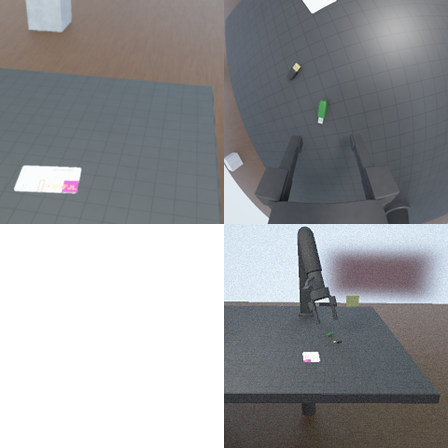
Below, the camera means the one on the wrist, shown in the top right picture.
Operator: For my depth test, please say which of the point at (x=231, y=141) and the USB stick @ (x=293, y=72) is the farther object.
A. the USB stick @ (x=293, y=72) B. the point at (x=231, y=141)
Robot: B
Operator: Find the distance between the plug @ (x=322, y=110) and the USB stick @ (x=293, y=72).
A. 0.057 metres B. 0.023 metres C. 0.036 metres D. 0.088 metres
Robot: D
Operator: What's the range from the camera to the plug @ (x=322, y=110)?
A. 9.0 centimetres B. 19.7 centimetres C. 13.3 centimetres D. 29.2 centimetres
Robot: B
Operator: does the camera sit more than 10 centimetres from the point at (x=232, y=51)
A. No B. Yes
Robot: B
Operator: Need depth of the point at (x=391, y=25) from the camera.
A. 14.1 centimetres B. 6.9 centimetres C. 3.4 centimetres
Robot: A
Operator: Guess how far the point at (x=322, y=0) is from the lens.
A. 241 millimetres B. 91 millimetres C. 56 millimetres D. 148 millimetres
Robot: D
